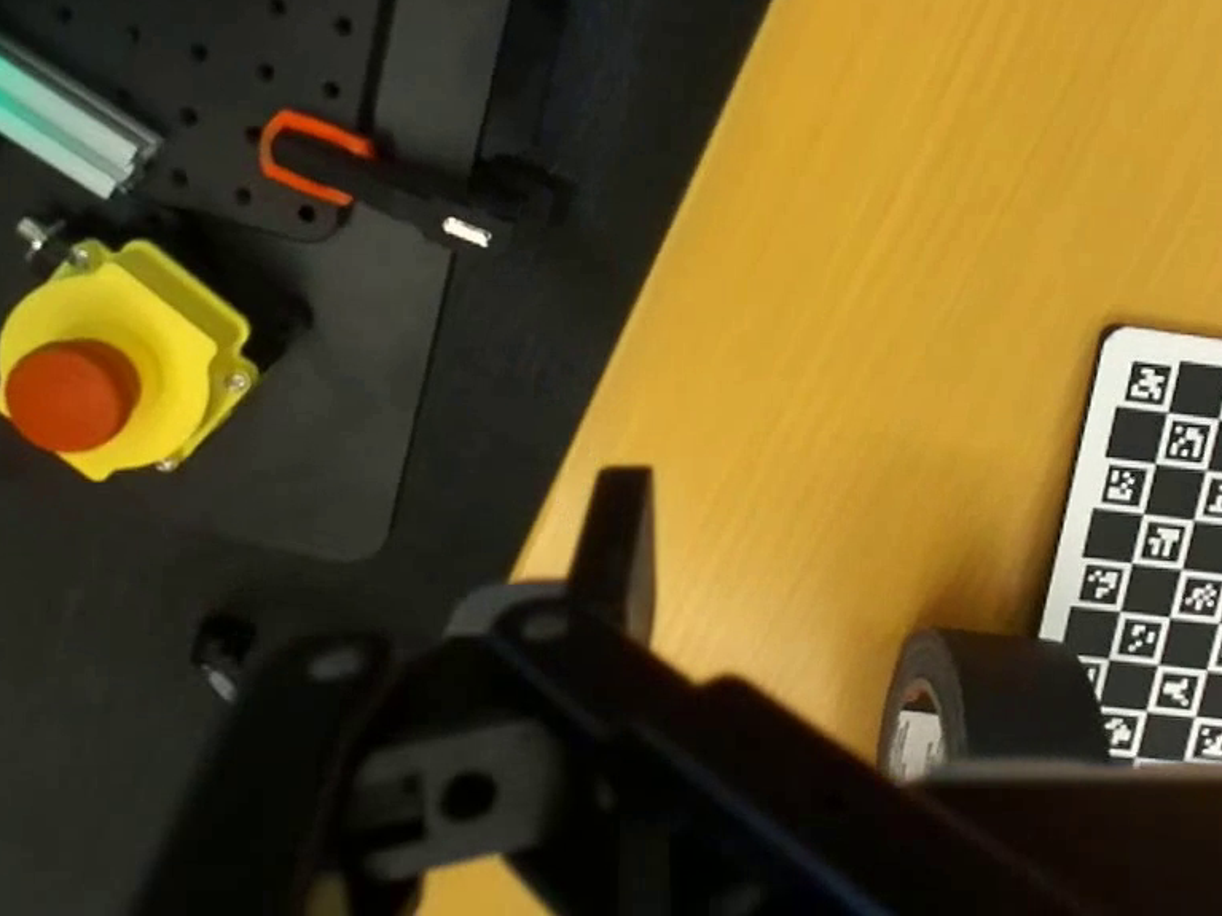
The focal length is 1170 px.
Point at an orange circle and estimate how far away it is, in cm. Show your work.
Pixel: (70, 384)
Opposite edges: (65, 341), (80, 451)
Apparent size = √((80 − 65)² + (451 − 341)²) = 111 px
Actual size ≈ 3.8 cm
Distance from the camera = focal length × actual size / apparent size = 1170 × 3.8 / 111 = 40.1 cm
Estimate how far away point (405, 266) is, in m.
0.47
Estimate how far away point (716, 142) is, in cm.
40.0
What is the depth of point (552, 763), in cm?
11.1
